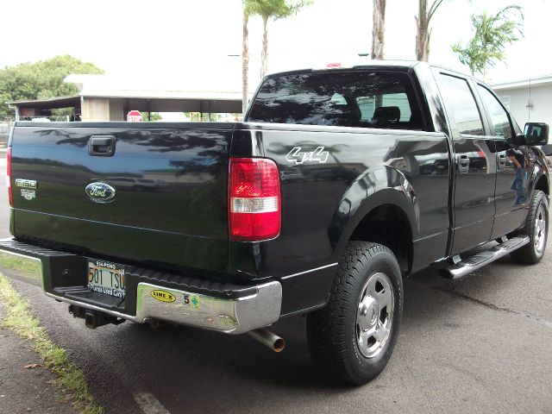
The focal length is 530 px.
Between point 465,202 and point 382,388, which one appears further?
point 465,202

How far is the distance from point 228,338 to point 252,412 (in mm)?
1131

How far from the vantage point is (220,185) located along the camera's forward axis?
8.34 feet

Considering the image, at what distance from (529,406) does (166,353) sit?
2350 millimetres

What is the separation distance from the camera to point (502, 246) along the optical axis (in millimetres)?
5273

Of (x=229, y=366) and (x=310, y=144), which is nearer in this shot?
(x=310, y=144)

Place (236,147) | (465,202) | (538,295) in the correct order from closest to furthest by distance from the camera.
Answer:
(236,147), (465,202), (538,295)

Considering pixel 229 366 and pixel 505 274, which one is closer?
pixel 229 366

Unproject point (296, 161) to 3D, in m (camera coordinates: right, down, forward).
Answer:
(0.10, -0.23, 2.67)

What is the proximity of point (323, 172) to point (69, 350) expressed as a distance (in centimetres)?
227

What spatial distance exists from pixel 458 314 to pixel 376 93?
203 centimetres

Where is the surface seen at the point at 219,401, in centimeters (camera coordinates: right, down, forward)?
(-33, 113, 308)

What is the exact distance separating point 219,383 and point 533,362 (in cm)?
214

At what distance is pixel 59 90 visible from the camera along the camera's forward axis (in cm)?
6956

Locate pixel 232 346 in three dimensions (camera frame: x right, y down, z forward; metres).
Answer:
(-0.32, 1.02, 3.91)

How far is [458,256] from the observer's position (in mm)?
4426

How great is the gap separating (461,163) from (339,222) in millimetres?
1697

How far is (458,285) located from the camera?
18.1 ft

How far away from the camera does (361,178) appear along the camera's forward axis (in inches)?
121

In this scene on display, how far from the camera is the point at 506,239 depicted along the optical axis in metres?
5.71

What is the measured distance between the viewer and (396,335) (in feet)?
11.6

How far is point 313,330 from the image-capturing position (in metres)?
3.06

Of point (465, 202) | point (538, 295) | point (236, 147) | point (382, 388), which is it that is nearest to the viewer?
point (236, 147)
